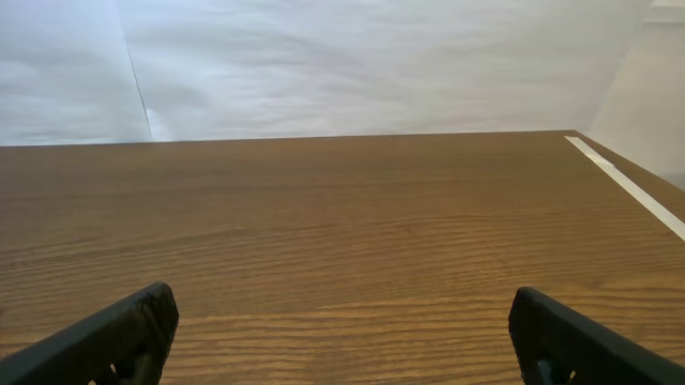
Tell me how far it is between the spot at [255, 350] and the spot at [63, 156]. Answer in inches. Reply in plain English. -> Somewhere around 19.8 in.
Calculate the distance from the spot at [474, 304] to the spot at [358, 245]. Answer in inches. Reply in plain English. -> 5.2 in or so.
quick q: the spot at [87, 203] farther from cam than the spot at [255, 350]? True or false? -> True.
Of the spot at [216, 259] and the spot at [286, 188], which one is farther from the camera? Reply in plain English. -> The spot at [286, 188] is further.
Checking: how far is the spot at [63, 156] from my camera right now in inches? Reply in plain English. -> About 21.9 in from the camera.
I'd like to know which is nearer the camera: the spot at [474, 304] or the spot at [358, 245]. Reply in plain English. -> The spot at [474, 304] is nearer the lens.
